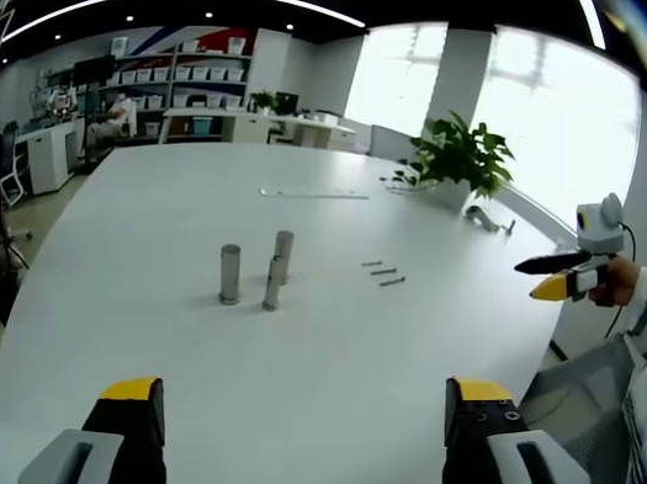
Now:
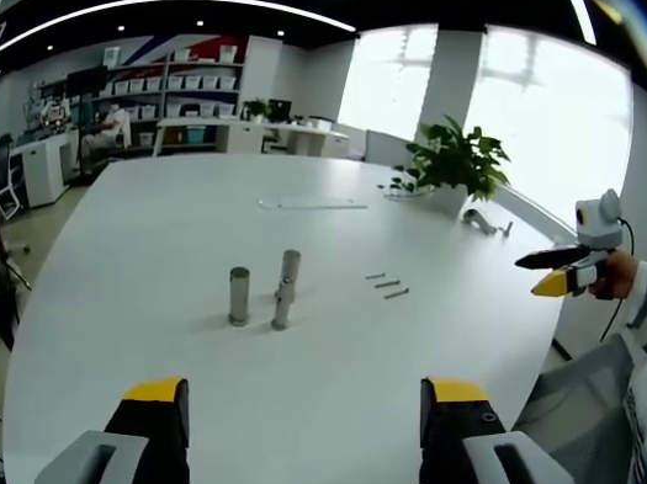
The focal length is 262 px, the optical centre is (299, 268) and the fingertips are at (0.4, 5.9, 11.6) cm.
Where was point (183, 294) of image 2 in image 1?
[175, 274]
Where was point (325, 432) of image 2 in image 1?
[313, 419]
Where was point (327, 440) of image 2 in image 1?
[314, 427]
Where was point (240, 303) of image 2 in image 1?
[231, 282]
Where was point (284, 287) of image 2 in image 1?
[274, 265]
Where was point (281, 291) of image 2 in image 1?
[272, 269]
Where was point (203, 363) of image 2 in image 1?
[192, 343]
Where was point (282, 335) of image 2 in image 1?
[273, 316]
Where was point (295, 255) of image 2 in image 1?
[288, 236]
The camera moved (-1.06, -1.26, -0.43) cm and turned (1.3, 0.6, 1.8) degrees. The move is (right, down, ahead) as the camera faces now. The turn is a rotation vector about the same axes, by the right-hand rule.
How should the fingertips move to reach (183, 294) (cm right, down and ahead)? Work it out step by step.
Same point in image 1: (175, 274)
Lens distortion: too large to triangulate
Estimated depth ≈ 29.7 cm
Right of the camera ≈ -14.3 cm
Down from the camera ≈ 3.3 cm
Offset = (right, down, depth) - fingertips = (-14.3, 3.3, 29.7) - (0.4, 5.9, 11.6) = (-14.7, -2.6, 18.1) cm
Would the fingertips close on that exact spot? no
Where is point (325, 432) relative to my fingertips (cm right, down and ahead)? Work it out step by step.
Same point in image 1: (313, 419)
Lens distortion: too large to triangulate
Estimated depth ≈ 19.1 cm
Right of the camera ≈ 2.2 cm
Down from the camera ≈ 14.1 cm
Offset = (right, down, depth) - fingertips = (2.2, 14.1, 19.1) - (0.4, 5.9, 11.6) = (1.8, 8.2, 7.5) cm
Would the fingertips close on that exact spot? no
